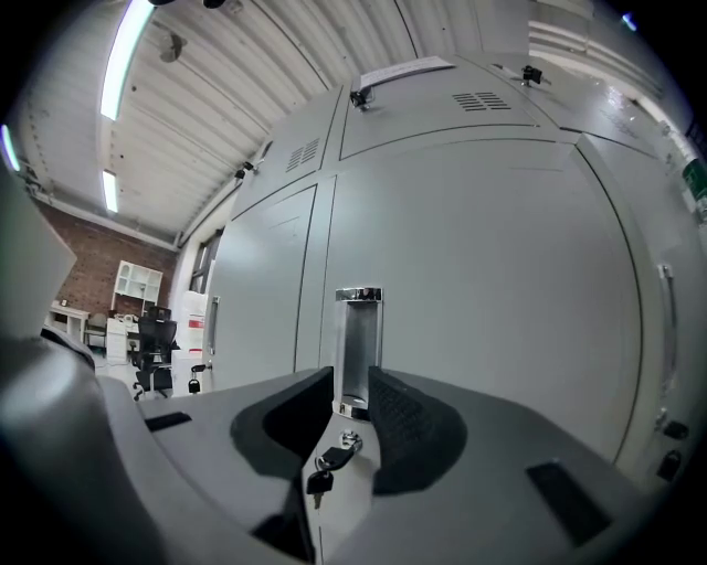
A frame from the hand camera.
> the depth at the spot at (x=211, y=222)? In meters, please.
2.043 meters
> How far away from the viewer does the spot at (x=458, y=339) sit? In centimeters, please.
9.4 centimeters
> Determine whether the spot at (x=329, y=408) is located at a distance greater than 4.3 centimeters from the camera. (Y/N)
Y
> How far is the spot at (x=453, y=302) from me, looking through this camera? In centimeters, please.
10.1 centimeters
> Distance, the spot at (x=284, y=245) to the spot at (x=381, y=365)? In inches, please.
6.7 inches
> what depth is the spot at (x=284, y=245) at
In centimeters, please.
19.4 centimeters
